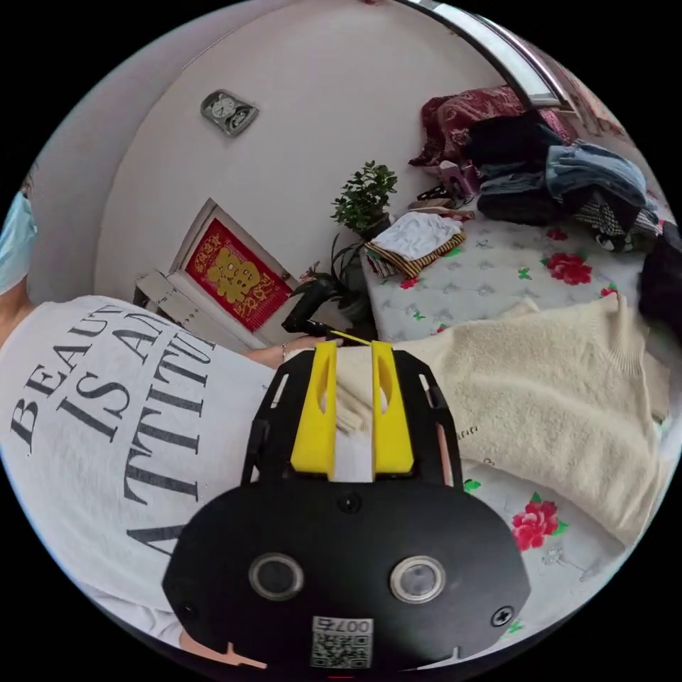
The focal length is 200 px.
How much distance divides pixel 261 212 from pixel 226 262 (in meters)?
0.57

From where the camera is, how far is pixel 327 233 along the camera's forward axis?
4.535 ft

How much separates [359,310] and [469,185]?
4.029 feet

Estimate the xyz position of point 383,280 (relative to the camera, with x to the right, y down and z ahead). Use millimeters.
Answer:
(186, -315, 899)

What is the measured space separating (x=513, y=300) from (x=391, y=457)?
22.51 inches

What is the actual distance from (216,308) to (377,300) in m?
1.65

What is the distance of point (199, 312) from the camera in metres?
1.59

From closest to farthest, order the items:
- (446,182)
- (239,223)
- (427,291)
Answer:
(427,291), (446,182), (239,223)

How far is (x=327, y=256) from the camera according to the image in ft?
4.82

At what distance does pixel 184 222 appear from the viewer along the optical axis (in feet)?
3.64

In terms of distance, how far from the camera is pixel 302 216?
4.201 ft

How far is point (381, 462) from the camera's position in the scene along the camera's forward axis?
0.06m

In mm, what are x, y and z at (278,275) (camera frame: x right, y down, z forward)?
(-597, -646, 1691)

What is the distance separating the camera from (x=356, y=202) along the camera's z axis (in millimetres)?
935

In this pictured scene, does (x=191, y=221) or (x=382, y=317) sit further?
(x=191, y=221)

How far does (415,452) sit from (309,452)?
37 mm

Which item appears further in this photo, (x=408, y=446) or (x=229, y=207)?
(x=229, y=207)

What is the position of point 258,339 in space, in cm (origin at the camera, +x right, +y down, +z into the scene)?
(-95.6, -8.9, 210.8)

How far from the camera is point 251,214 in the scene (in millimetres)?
1210

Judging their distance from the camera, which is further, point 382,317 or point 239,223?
point 239,223

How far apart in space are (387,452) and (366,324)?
1.72m

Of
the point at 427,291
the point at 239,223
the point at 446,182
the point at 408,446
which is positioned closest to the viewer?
the point at 408,446

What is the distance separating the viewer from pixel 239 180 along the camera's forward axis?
102.0cm
